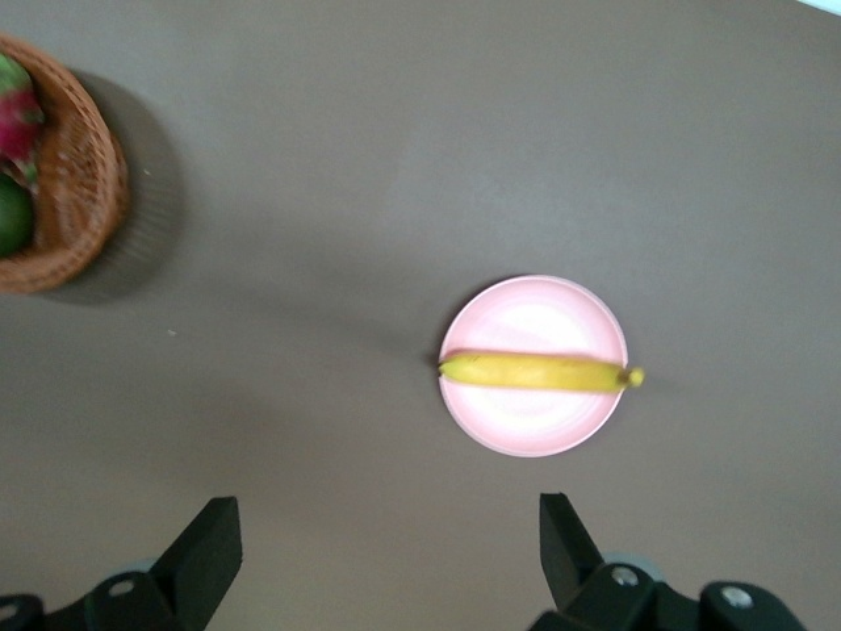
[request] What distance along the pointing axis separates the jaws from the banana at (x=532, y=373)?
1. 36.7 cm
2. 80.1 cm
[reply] 1
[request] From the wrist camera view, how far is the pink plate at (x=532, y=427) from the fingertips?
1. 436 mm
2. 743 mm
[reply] 1
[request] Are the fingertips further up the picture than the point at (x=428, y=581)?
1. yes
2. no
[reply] 1
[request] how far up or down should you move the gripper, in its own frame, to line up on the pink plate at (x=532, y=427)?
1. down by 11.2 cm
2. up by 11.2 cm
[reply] 1
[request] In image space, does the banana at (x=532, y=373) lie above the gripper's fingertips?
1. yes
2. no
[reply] 1
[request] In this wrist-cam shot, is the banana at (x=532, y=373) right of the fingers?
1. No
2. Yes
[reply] 2
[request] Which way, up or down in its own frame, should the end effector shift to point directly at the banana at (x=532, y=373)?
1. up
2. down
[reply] 2
